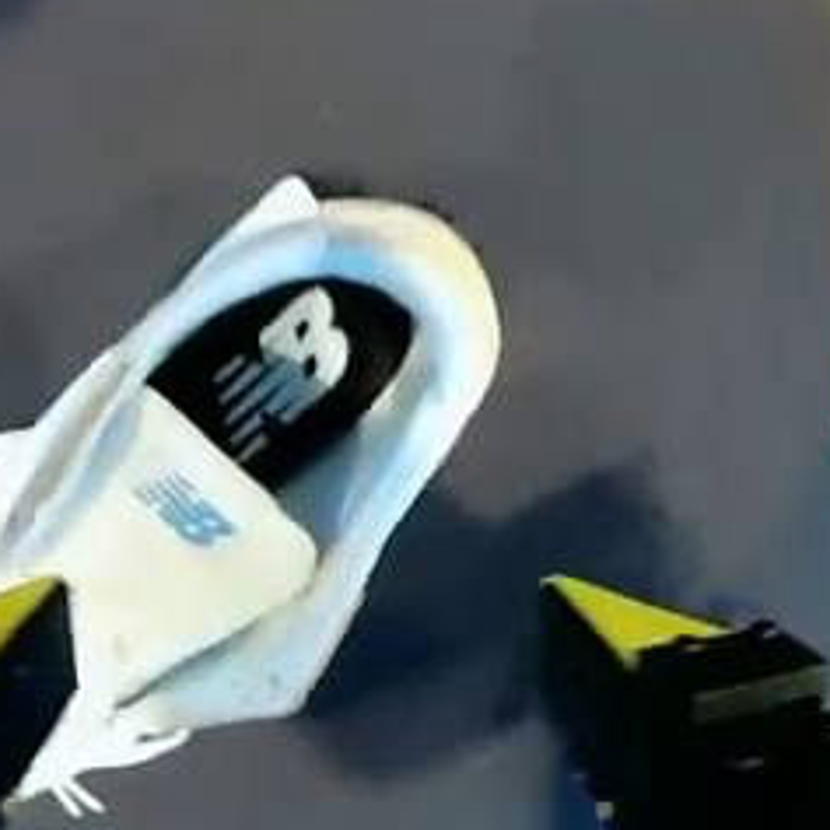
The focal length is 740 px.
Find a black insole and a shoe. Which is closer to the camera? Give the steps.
Black insole: pixel (278, 376), depth ~ 23.5 cm
Shoe: pixel (215, 488), depth ~ 18.3 cm
Depths: 18.3 < 23.5
Answer: shoe
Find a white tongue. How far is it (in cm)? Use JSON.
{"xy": [176, 551], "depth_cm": 18.5}
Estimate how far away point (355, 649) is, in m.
0.289
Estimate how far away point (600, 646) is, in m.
0.089
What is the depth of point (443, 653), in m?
0.294
